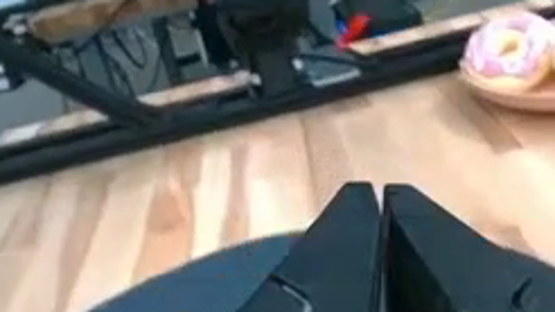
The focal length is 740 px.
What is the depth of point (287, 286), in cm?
7.3
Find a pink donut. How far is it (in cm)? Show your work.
Pixel: (513, 44)
Edge pixels: (465, 52), (551, 52)
Size in pixels = 551 − 465 = 86 px
Physical size ≈ 7.7 cm
Distance = focal length × physical size ÷ size in pixels = 740 × 7.7 ÷ 86 = 66.3 cm
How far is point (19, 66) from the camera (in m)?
0.725
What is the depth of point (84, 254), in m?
0.573
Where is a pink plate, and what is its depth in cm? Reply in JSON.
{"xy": [547, 98], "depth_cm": 60.0}
